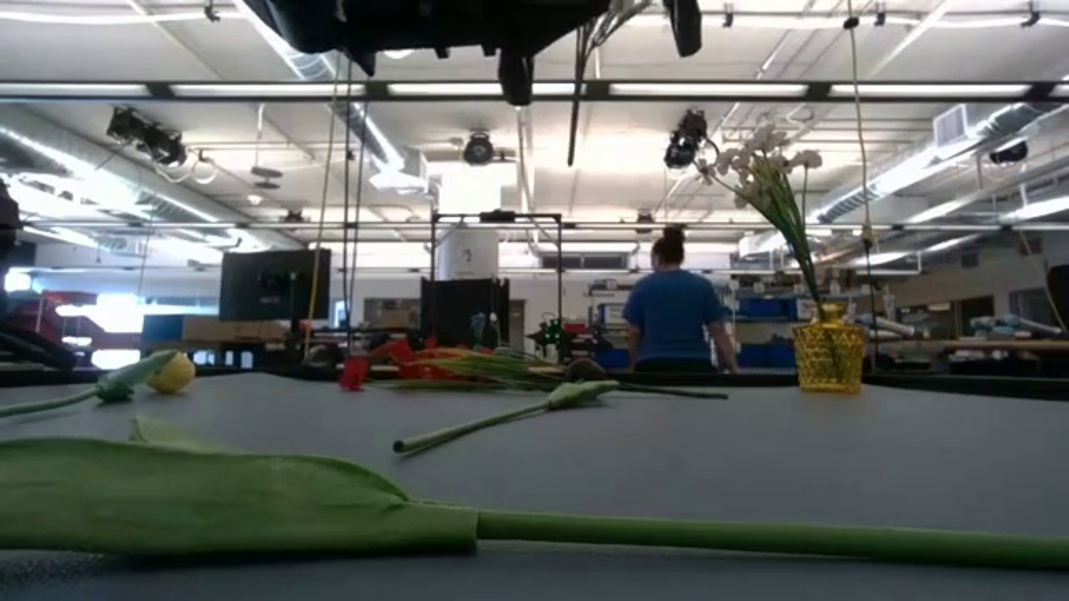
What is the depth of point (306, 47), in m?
0.472
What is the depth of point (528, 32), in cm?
45.4
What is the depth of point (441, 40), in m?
0.455
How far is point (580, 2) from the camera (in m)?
0.432
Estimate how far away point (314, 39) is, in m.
0.463
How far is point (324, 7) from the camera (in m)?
0.434
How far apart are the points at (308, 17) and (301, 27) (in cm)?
1.4
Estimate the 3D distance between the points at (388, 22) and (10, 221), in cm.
32.3
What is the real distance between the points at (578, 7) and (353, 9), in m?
0.182
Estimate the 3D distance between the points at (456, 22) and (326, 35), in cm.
11.8
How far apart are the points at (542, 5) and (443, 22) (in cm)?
8.1
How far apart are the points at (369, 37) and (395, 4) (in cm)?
3.6
